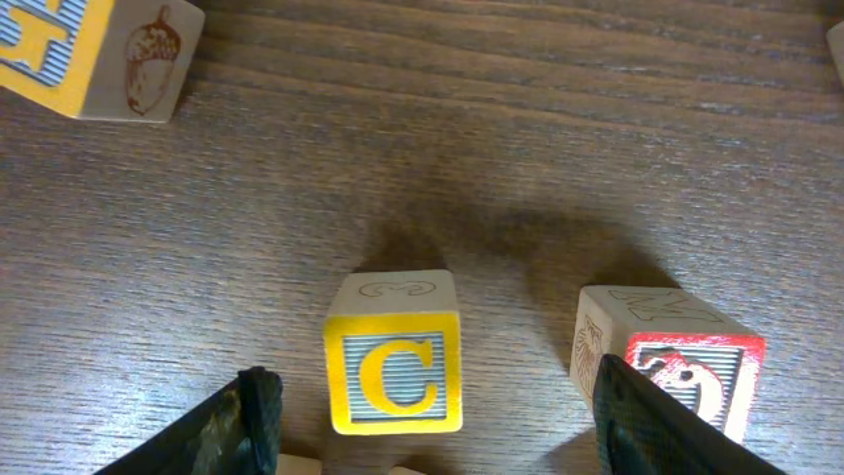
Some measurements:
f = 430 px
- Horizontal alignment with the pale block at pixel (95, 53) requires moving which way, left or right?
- Left
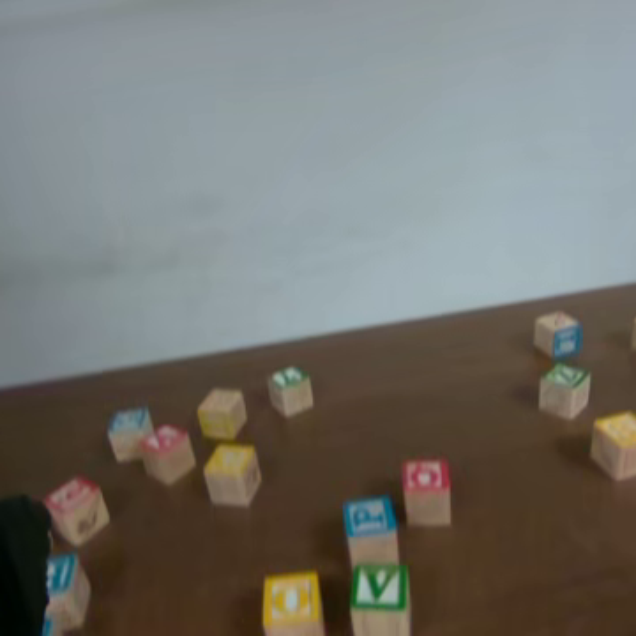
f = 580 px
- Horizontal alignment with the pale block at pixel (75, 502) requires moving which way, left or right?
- Left
